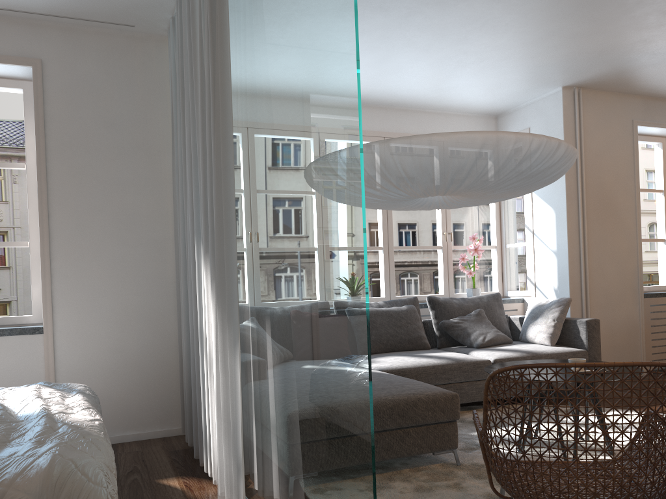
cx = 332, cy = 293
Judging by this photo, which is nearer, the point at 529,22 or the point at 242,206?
the point at 242,206

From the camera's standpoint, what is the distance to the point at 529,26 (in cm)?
408

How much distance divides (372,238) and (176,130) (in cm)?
5170

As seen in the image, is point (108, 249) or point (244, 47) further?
point (108, 249)

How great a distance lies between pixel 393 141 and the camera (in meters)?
2.56

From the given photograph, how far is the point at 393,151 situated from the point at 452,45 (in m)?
2.25

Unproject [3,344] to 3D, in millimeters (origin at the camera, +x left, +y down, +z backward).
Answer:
(2079, 328, -3629)

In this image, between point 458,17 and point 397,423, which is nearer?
point 397,423

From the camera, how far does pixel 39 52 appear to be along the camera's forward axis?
372cm

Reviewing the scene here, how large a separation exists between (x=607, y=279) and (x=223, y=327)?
175 inches

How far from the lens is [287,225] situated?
6.48 feet

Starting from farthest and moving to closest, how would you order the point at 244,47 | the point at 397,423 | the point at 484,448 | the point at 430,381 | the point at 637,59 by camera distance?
the point at 637,59 > the point at 430,381 > the point at 397,423 > the point at 244,47 > the point at 484,448

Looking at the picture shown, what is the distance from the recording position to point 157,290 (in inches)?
157

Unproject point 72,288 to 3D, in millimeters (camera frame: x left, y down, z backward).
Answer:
(1713, -30, -3782)

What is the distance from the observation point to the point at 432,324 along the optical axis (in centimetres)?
527

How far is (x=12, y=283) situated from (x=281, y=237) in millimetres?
61100

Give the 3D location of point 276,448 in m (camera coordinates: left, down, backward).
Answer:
(0.22, 0.60, -2.22)

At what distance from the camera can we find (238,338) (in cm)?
240

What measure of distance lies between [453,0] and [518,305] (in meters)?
3.23

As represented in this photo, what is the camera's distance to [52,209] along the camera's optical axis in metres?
3.74

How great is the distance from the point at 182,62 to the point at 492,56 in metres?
2.52

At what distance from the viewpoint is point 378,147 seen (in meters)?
2.60

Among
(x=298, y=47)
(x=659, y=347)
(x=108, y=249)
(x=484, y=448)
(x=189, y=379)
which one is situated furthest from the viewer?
(x=659, y=347)
